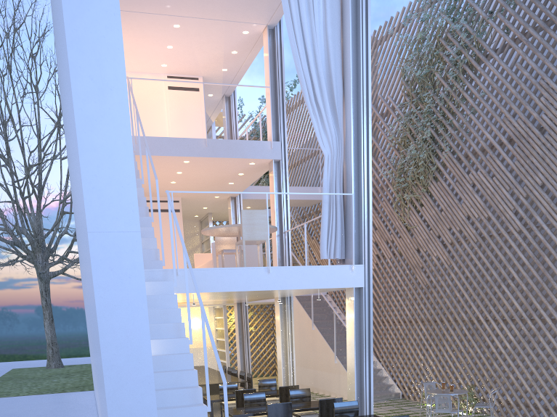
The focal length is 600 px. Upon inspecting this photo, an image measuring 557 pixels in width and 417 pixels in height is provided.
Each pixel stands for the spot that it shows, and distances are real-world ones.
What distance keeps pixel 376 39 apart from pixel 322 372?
383 cm

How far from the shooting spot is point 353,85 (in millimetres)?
4976

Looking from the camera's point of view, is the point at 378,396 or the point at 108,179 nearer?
the point at 108,179

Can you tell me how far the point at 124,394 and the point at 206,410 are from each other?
1.03 meters

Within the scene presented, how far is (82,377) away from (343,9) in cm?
911

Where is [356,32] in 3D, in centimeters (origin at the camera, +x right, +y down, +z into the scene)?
(55, -114, 504)

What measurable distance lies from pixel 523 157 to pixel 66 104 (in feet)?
12.2

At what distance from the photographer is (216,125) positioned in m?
10.4

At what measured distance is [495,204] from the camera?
5947 millimetres

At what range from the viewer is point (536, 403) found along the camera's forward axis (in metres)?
5.12

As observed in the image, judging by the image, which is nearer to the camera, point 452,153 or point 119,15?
point 119,15

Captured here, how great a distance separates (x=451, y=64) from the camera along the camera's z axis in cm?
674

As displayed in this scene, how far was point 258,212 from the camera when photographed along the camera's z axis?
469 cm

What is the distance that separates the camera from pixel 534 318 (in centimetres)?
530

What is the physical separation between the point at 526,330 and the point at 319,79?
271 cm

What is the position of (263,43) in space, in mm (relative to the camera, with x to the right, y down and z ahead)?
(-156, -1536, 7208)

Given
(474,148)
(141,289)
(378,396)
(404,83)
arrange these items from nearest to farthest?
(141,289)
(474,148)
(378,396)
(404,83)

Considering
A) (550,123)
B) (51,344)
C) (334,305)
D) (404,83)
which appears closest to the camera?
(550,123)

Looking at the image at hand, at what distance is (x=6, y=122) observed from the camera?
45.5 feet

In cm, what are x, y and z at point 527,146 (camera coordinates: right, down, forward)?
(210, -48, 568)

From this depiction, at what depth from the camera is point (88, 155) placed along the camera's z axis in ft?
7.82

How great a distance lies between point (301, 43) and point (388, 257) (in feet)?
10.4

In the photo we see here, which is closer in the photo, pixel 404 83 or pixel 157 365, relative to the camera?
pixel 157 365
